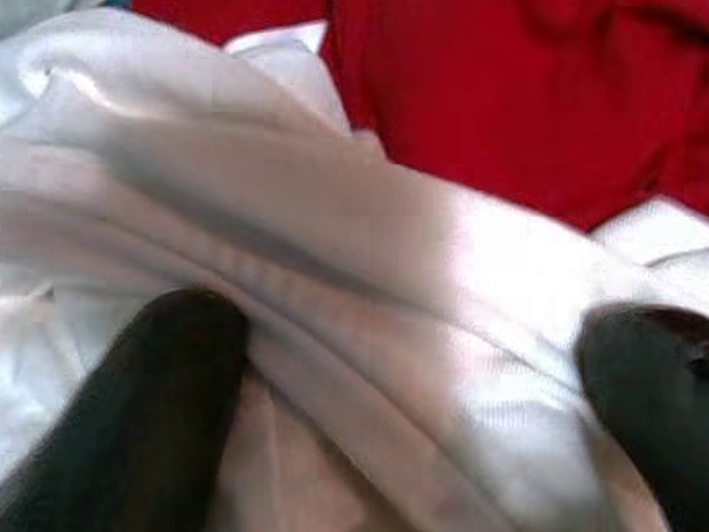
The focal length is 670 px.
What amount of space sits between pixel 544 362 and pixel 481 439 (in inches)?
0.58

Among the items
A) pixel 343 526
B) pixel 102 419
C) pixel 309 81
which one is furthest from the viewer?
pixel 309 81

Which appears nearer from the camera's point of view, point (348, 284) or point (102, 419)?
point (102, 419)

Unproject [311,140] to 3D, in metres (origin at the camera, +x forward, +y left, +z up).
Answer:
(0.101, 0.006, 0.019)

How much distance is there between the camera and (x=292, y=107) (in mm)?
104

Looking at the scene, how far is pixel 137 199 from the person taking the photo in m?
0.10

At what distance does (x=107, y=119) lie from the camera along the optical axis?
108mm

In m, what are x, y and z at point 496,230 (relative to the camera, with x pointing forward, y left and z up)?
(0.096, -0.021, 0.005)

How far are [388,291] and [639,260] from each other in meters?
0.05

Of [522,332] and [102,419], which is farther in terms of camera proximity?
[522,332]

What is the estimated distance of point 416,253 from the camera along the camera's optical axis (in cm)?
9.4

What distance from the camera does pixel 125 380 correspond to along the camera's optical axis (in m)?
0.07

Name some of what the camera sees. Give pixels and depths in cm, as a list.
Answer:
- red garment (583,51): 13.1 cm

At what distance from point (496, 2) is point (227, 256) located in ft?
0.24

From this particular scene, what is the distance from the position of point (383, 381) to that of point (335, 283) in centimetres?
1.6

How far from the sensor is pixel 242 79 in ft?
0.35

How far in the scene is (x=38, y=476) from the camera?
6.2 cm

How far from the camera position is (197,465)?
0.08m
